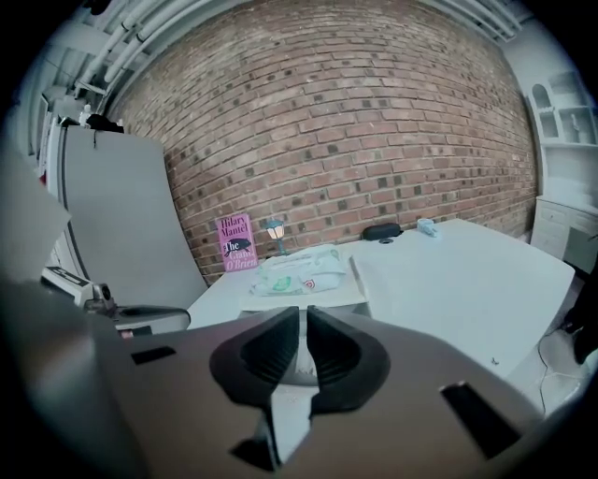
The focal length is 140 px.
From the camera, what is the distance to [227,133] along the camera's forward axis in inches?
20.11

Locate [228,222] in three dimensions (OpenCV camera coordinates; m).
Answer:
(-0.336, -0.076, 0.603)

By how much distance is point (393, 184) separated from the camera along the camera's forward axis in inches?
21.04

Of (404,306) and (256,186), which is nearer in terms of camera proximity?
(404,306)

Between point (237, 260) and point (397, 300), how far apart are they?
1.961 feet

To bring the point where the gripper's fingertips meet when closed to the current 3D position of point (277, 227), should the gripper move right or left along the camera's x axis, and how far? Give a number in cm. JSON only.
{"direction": "left", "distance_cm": 8.4}

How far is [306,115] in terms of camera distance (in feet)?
1.556

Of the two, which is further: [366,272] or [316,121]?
[316,121]

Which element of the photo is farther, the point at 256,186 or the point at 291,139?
the point at 256,186

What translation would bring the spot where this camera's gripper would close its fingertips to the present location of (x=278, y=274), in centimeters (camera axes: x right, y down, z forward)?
(-3.6, 1.2, 14.7)

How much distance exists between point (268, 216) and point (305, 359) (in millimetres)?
547

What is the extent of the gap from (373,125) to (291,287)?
0.678m

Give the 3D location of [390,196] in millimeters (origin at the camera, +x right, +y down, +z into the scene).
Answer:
(385, -184, 552)

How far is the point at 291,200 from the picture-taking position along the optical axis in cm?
59.1

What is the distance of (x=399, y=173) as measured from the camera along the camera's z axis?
1.694 ft

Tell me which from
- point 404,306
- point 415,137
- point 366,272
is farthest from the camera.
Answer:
point 415,137

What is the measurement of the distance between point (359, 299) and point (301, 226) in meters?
0.453

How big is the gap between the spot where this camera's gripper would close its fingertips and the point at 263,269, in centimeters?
19.8

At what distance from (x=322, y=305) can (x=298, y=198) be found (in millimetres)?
465

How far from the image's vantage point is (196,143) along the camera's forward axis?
0.528 m

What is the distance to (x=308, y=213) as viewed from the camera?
23.74 inches

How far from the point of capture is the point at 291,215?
61.2 cm

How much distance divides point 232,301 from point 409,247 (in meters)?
0.621

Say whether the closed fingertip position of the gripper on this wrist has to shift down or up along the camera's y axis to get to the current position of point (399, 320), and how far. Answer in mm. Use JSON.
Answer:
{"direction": "down", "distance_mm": 98}

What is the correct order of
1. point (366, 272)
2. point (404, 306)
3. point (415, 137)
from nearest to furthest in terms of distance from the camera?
point (404, 306)
point (366, 272)
point (415, 137)

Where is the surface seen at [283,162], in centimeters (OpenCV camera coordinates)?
(-7.7, -31.7, 54.4)

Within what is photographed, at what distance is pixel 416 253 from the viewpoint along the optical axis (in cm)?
38.9
